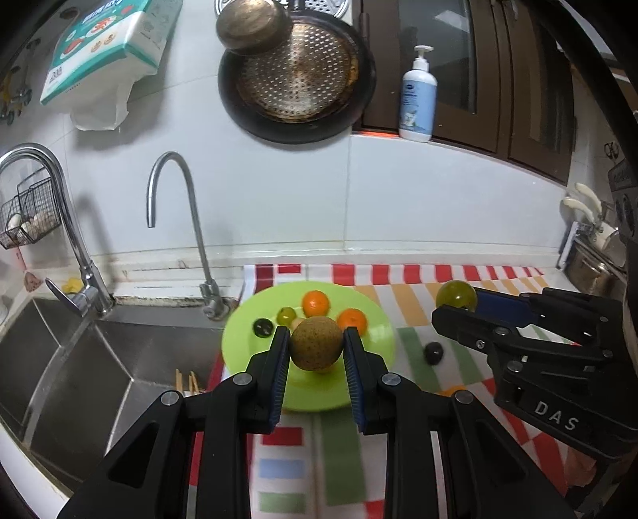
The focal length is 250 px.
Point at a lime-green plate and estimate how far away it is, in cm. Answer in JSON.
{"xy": [309, 390], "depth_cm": 23.9}
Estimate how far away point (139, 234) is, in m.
0.388
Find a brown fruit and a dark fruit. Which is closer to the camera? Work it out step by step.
Brown fruit: at (318, 337), depth ≈ 10.8 cm
Dark fruit: at (433, 352), depth ≈ 26.7 cm
Depths: 10.8 < 26.7
Answer: brown fruit
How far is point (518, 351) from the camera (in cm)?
7.6
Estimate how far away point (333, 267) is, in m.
0.431
